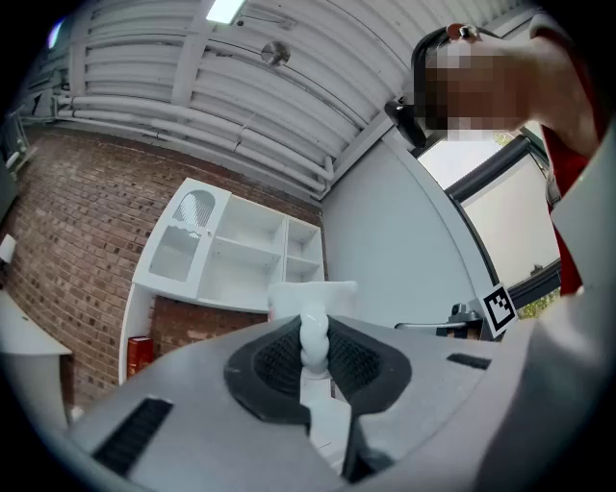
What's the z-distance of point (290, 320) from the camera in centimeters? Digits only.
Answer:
10.1
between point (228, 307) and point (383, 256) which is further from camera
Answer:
point (383, 256)
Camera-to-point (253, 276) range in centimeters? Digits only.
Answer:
94.1
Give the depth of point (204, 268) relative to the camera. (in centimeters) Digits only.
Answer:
60.0
